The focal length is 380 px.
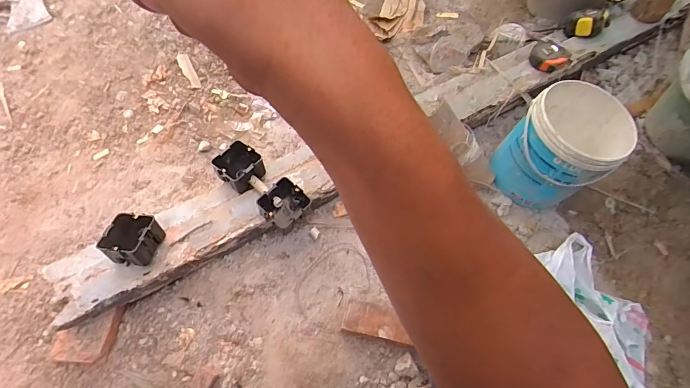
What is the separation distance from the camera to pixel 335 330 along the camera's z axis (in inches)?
24.88

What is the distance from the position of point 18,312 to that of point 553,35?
125.2 cm

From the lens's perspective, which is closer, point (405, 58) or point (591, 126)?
point (591, 126)

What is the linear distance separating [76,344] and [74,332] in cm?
2.0

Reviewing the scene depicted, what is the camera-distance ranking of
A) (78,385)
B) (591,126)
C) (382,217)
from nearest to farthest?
(382,217)
(78,385)
(591,126)

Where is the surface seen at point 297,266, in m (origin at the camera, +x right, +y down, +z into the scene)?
(-0.085, 0.130, 0.684)

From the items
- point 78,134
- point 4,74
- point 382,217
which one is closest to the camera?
point 382,217

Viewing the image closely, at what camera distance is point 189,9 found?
10.4 cm

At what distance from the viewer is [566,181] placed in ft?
2.31

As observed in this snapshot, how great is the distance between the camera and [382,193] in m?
0.14

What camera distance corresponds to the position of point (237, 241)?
665 millimetres

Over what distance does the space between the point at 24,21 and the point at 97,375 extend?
961 mm

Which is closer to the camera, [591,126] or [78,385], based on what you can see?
[78,385]

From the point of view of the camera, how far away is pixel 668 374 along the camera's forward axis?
2.163 feet

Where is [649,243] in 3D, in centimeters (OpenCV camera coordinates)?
(63.3, 10.3, 80.0)

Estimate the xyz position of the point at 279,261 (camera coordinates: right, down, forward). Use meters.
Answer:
(-0.116, 0.120, 0.687)

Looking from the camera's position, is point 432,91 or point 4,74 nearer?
point 432,91

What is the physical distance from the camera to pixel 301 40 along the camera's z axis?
11.2 cm

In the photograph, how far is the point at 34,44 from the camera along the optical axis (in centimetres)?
98.8

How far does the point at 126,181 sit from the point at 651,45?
4.352 feet

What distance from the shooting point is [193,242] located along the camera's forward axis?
0.64 metres

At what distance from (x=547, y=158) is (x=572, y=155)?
0.04 m

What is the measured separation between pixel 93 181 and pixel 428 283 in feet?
2.70
